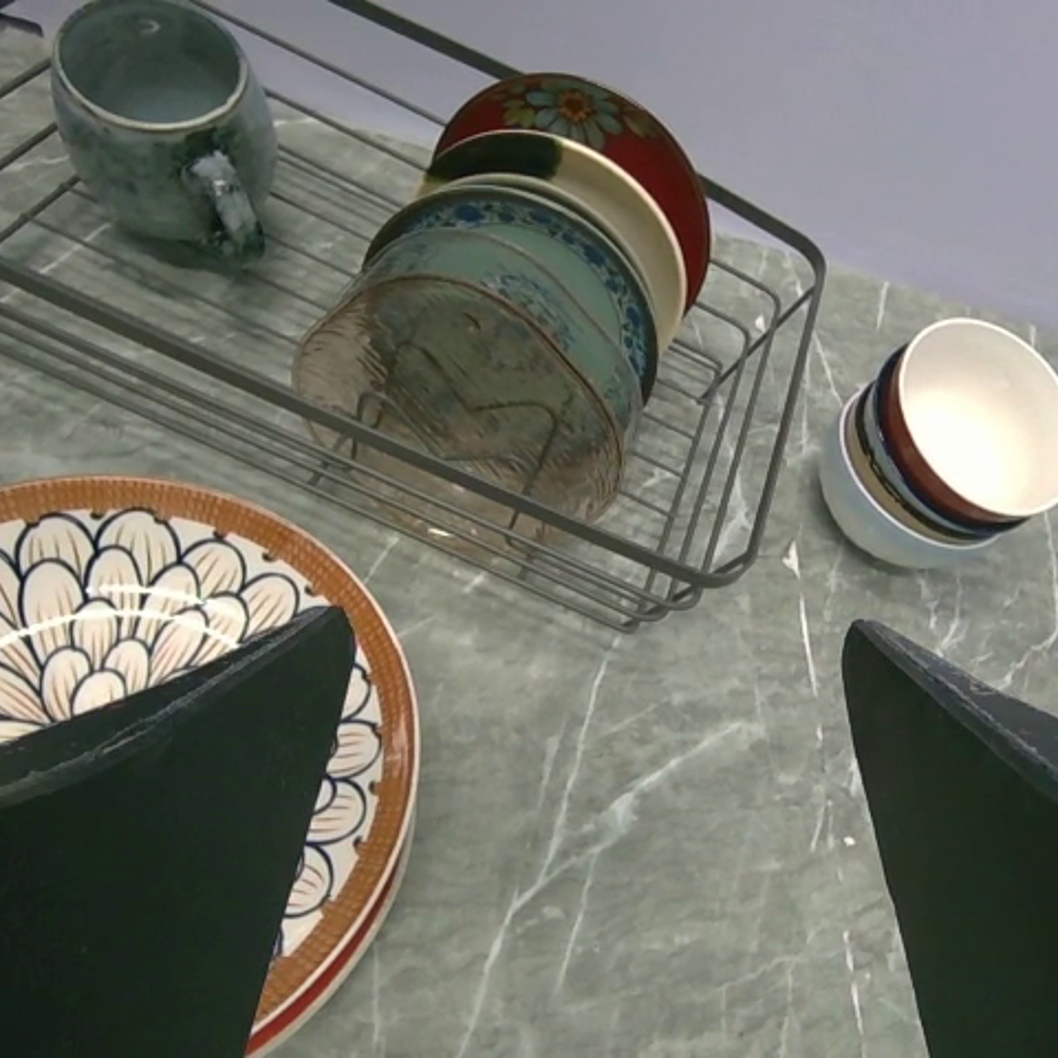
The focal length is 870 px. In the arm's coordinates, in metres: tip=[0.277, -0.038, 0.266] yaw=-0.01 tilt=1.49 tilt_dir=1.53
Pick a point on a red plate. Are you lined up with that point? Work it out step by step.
Red plate: at (565, 104)
Going straight down, the gripper lands at: (395, 914)
Gap right in the image ≈ 0.005 m
Gap up in the image ≈ 0.335 m
Image right, in the arm's axes = (cos(yaw), sin(yaw)) = (cos(-0.01), sin(-0.01)) = (1.000, -0.010)
Image up, in the arm's axes = (-sin(yaw), cos(yaw)) = (0.010, 1.000)
Move = gap right · image right + gap up · image up = 0.005 · (1.000, -0.010) + 0.335 · (0.010, 1.000) = (0.008, 0.335) m
Goal = tip + move = (0.277, -0.038) + (0.008, 0.335) = (0.285, 0.297) m
Length of the move = √(0.008² + 0.335²) = 0.335 m
Lined up (within 0.02 m)? 0.335 ≥ 0.02, so no
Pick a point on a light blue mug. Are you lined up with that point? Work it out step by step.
Light blue mug: at (168, 133)
Going straight down, the gripper lands at: (395, 914)
Gap right in the image ≈ -0.164 m
Gap up in the image ≈ 0.292 m
Image right, in the arm's axes = (cos(yaw), sin(yaw)) = (cos(-0.01), sin(-0.01)) = (1.000, -0.010)
Image up, in the arm's axes = (-sin(yaw), cos(yaw)) = (0.010, 1.000)
Move = gap right · image right + gap up · image up = -0.164 · (1.000, -0.010) + 0.292 · (0.010, 1.000) = (-0.161, 0.294) m
Goal = tip + move = (0.277, -0.038) + (-0.161, 0.294) = (0.116, 0.256) m
Length of the move = √((-0.161)² + 0.294²) = 0.335 m
Lined up (within 0.02 m)? 0.335 ≥ 0.02, so no
